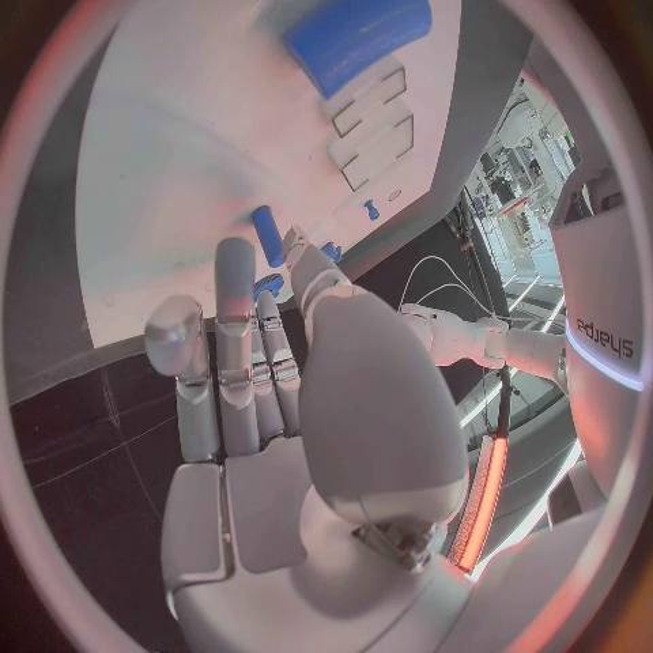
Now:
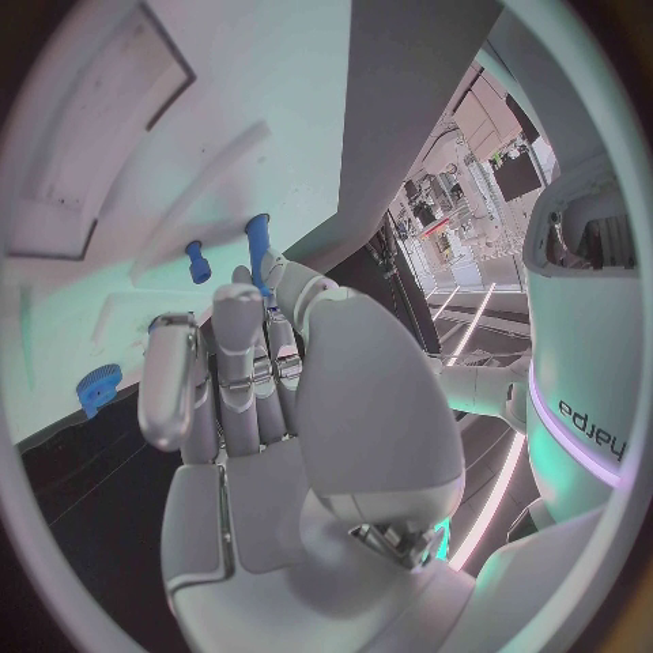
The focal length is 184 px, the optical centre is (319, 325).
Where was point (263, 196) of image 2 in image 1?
[398, 180]
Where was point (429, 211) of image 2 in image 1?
[507, 188]
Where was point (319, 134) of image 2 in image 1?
[427, 151]
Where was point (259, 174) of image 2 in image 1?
[400, 170]
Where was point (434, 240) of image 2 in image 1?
[513, 220]
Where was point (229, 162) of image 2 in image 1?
[393, 164]
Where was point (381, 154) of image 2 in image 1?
[457, 153]
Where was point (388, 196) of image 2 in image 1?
[463, 178]
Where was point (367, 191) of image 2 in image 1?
[449, 175]
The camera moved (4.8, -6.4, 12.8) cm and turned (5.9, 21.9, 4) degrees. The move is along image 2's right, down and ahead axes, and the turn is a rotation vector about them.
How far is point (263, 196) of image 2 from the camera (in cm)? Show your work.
Match in image 1: (398, 180)
Lens distortion: too large to triangulate
Depth ≈ 11.6 cm
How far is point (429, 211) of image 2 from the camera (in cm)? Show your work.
Match in image 1: (507, 188)
Lens distortion: too large to triangulate
Depth ≈ 247.6 cm
